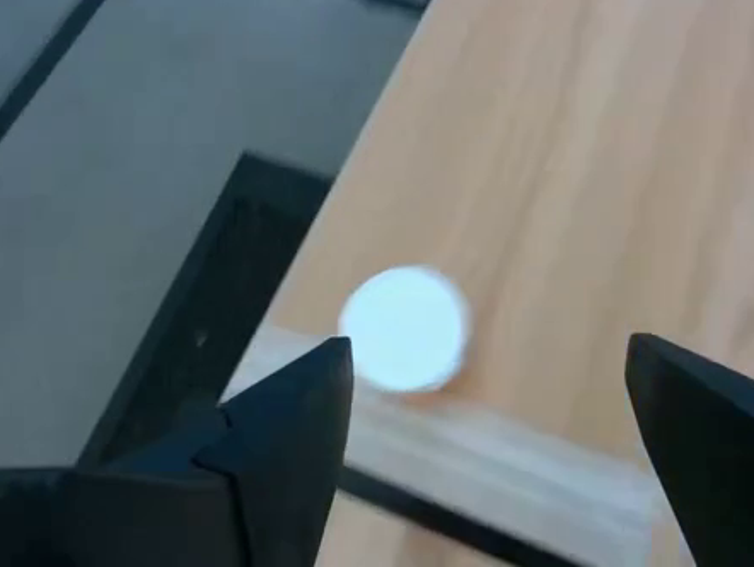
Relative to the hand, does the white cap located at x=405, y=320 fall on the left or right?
left
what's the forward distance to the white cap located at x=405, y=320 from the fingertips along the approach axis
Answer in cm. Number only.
8.2
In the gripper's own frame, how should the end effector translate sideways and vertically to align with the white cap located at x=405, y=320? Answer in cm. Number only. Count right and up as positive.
(-2.2, -3.0)
